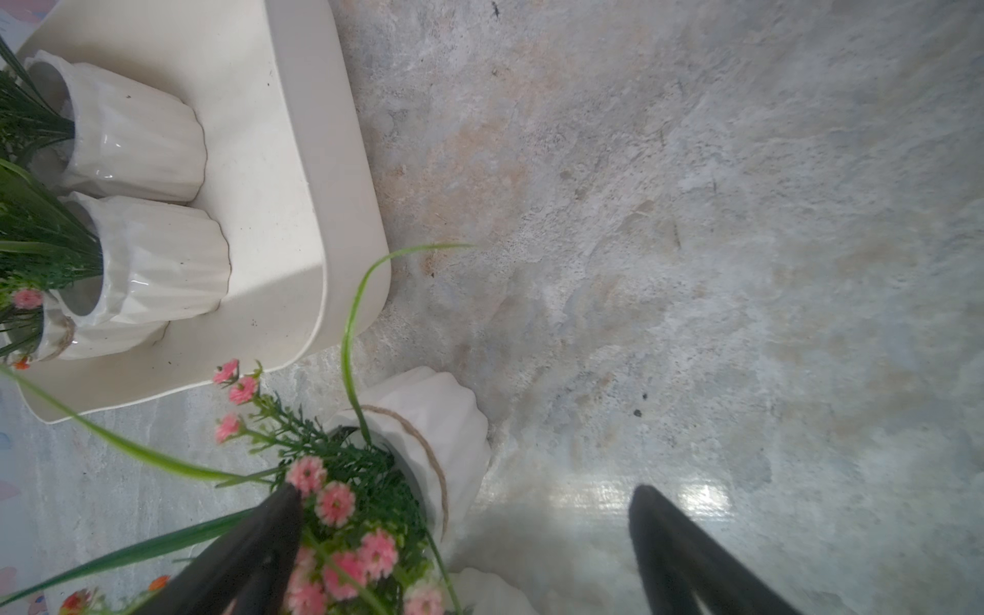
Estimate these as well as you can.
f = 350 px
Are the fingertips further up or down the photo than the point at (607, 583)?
up

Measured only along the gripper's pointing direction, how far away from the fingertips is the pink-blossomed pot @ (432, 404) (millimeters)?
approximately 87 millimeters

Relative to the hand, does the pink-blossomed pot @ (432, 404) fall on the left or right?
left

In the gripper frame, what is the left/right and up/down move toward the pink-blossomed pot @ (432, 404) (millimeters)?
left by 23 millimeters and down by 43 millimeters

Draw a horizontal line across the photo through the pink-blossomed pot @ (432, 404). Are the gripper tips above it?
no

